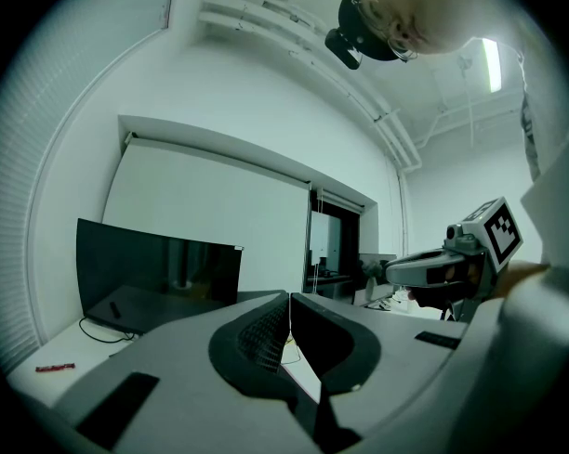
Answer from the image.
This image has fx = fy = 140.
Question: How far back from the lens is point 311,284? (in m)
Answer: 1.18 m

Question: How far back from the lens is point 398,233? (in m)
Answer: 1.76 m

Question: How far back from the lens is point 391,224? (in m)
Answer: 1.64 m

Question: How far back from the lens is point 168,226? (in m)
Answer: 0.64 m

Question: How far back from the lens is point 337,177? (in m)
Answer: 1.10 m

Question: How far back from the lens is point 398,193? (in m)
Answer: 1.99 m

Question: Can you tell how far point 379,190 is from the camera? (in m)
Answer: 1.54 m

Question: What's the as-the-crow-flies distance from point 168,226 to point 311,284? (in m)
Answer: 1.15 m

